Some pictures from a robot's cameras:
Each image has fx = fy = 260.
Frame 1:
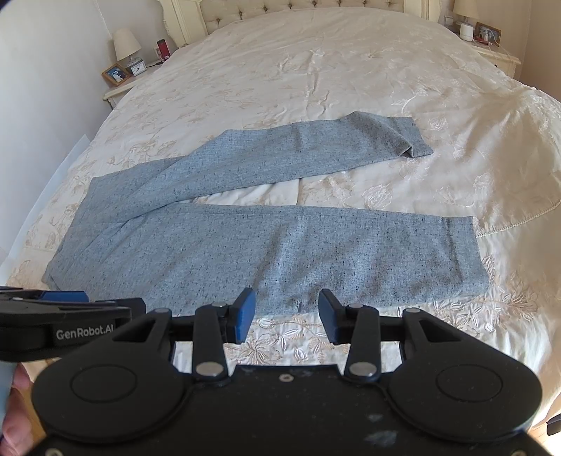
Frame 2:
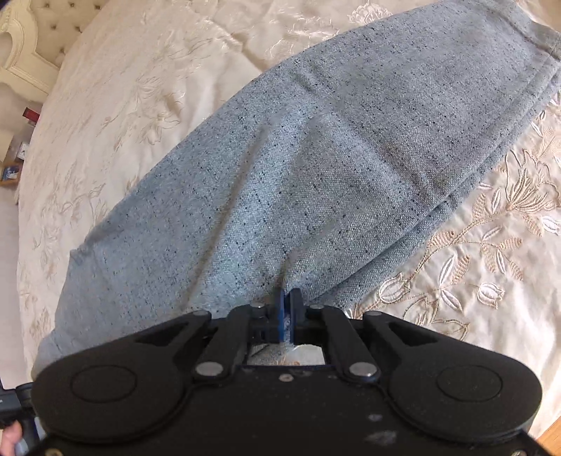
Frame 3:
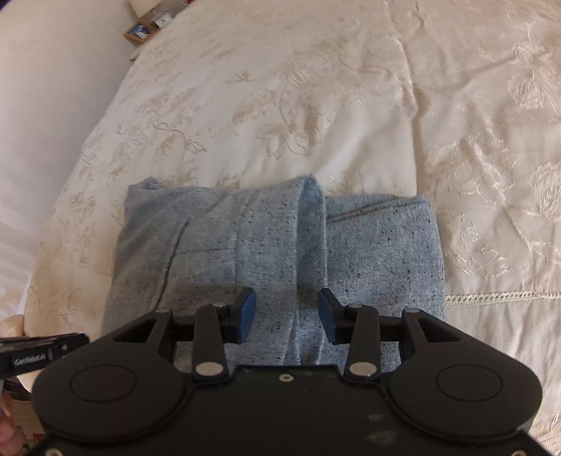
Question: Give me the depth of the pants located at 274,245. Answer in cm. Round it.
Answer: 16cm

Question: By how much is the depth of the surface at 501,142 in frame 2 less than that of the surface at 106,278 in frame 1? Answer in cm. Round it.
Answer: 28cm

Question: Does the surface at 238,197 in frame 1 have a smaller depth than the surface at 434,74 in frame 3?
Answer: No

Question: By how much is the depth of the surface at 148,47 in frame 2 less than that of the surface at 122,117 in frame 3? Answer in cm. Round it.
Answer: 8cm

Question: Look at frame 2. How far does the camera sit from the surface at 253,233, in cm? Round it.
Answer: 16cm

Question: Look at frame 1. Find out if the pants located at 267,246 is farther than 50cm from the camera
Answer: No

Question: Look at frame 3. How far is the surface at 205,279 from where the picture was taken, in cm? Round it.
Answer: 17cm

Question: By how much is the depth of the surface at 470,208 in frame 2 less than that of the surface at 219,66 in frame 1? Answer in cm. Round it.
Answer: 87cm

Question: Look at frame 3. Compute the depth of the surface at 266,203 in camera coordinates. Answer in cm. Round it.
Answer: 17cm

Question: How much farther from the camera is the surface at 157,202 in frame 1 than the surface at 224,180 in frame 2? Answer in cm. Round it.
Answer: 30cm

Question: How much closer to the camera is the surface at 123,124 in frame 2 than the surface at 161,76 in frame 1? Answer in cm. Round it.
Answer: 72cm

